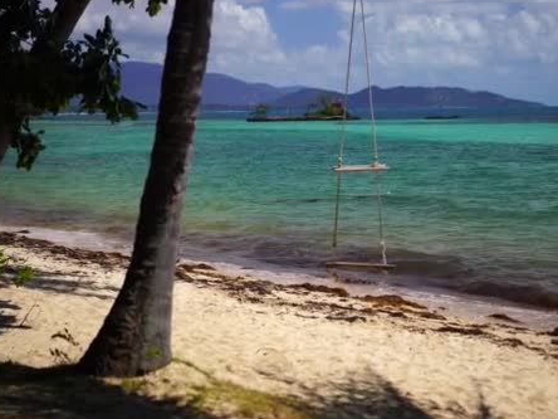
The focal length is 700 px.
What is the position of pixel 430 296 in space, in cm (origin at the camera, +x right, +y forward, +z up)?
(250, 1144, -143)

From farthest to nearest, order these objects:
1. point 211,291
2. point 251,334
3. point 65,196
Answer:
point 65,196
point 211,291
point 251,334

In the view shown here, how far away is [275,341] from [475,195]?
19.1 metres

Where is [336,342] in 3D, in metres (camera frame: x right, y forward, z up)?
(0.62, 7.54, -1.44)

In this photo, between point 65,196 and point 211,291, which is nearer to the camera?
point 211,291

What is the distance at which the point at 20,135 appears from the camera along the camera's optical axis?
6.81 metres

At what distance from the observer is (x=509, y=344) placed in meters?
8.04

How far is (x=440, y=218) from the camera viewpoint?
20.0m

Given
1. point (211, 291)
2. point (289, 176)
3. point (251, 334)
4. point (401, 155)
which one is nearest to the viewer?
point (251, 334)

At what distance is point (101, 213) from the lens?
21466 mm

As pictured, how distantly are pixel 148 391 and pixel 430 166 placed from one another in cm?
3319

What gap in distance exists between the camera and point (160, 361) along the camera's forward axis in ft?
18.1

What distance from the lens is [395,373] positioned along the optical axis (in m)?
6.54

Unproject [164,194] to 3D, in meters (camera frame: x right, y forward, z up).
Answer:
(-0.84, 5.12, 0.11)

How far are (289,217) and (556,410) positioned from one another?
49.5 ft

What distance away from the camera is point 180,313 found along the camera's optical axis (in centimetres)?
841

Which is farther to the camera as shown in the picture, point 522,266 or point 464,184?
point 464,184

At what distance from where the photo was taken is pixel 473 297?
1147 cm

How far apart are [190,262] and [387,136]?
59.9 m

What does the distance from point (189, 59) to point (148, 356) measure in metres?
2.26

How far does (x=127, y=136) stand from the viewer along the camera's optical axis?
7461 centimetres

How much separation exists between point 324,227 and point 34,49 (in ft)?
43.7

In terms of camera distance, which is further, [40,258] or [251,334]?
[40,258]
